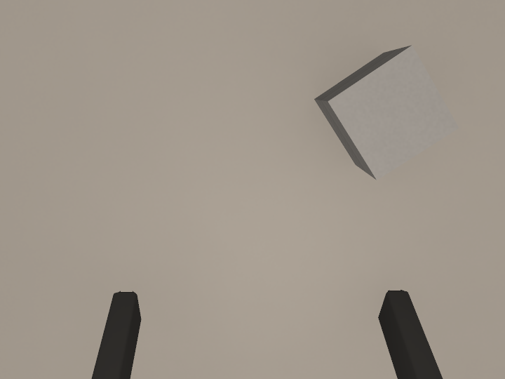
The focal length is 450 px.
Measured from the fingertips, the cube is 60 millimetres away.
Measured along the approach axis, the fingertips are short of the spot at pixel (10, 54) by 35 millimetres.
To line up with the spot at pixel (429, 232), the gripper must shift right.
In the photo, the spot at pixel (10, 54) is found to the left of the gripper.
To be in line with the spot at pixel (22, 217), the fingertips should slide 66 millimetres left.
